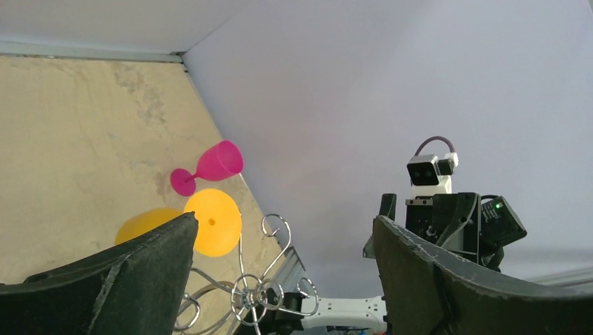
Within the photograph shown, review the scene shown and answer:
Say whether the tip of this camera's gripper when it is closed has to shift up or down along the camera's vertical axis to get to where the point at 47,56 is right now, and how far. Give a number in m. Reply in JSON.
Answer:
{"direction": "up", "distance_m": 0.249}

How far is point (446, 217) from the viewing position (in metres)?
0.405

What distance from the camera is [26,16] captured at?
515mm

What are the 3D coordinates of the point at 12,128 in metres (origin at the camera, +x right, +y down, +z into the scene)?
(-0.476, -0.069, 0.490)

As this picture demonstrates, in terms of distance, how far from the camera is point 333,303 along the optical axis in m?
0.700

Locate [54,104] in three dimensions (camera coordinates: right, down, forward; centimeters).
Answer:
(-46.5, -12.4, 55.9)

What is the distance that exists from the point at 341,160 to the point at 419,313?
0.805 meters

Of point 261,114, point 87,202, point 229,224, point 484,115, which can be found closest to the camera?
point 229,224

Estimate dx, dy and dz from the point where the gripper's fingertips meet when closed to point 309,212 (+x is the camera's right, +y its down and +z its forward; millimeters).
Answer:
(35, 113, 829)

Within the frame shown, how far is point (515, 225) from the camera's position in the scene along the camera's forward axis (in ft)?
1.404

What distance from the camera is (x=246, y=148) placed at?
3.244 feet

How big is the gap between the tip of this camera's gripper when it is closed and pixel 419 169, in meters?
0.351

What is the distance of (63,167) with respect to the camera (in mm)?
531

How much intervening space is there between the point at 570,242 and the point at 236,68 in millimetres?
1014

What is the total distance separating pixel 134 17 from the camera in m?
0.658

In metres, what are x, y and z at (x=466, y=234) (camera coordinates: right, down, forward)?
(0.205, 0.081, 0.371)

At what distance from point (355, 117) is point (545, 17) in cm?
45.8

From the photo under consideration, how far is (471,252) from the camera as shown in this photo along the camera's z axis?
365mm

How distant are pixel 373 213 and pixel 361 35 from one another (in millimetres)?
497

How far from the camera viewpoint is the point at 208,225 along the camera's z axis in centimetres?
32.4

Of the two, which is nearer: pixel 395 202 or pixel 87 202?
pixel 395 202

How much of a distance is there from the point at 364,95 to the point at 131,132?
1.920 ft

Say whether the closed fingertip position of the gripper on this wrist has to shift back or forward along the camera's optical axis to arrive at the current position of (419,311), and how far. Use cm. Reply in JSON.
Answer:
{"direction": "back", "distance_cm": 5.7}

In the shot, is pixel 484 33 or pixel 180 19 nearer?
pixel 484 33

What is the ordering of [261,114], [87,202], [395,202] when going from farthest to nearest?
[261,114] → [87,202] → [395,202]

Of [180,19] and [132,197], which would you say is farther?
[180,19]

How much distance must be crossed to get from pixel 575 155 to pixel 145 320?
0.903 meters
